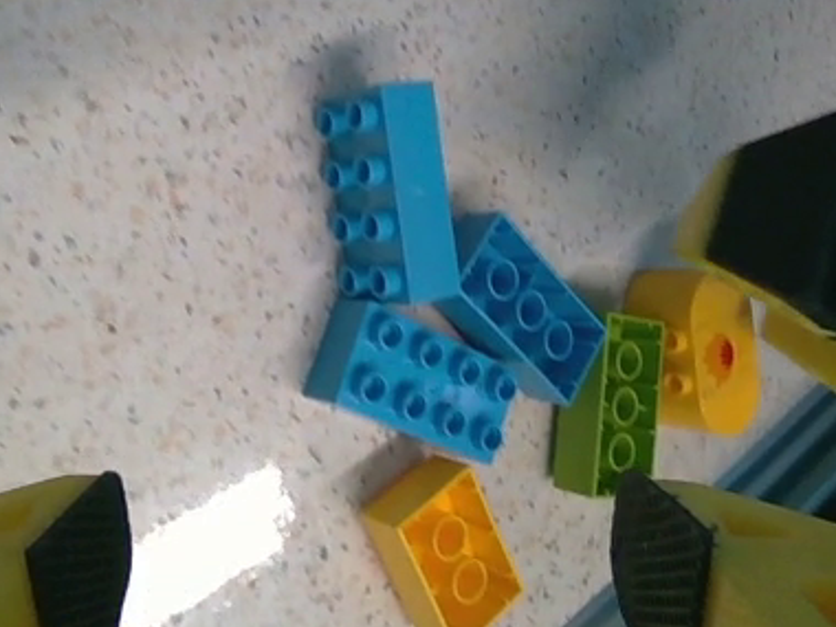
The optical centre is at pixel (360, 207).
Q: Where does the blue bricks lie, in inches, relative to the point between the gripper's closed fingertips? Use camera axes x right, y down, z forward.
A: [0.6, 0.7, 6.4]
